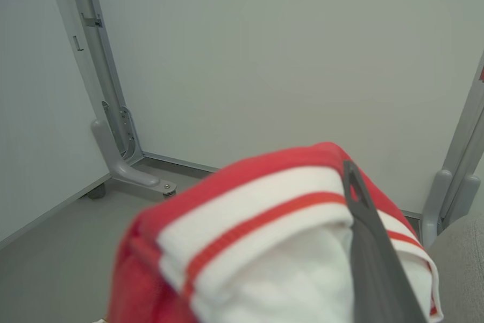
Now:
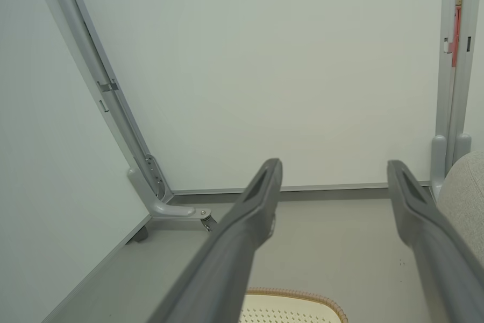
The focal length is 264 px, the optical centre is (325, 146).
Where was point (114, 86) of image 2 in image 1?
[99, 23]
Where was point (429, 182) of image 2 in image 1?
[420, 216]
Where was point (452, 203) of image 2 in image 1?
[443, 276]
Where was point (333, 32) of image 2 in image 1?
[357, 22]
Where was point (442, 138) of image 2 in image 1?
[449, 174]
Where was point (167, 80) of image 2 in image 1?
[157, 31]
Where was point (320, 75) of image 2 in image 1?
[329, 69]
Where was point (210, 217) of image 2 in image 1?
[174, 193]
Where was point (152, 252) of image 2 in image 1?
[103, 215]
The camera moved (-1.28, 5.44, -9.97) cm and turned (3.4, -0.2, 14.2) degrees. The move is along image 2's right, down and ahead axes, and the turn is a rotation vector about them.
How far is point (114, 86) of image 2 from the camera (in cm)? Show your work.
Same point in image 1: (99, 23)
Lens distortion: too large to triangulate
Depth ~ 79.3 cm
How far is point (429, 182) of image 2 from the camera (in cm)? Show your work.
Same point in image 1: (420, 216)
Lens distortion: small
Without the rotation = (420, 216) rotated by (-3.4, 0.2, -14.2) degrees = (439, 207)
Disparity in y = 207 - 182 = 25 px
Pixels from centre = 207 - 146 = 61 px
Depth = (focal length * move down - pixels from centre * move ahead) / disparity = (264 * 5.44 - 61 * (-9.97)) / 25 = (1436.16 - (-608.17)) / 25 = 2044.33 / 25 = 81.8 cm
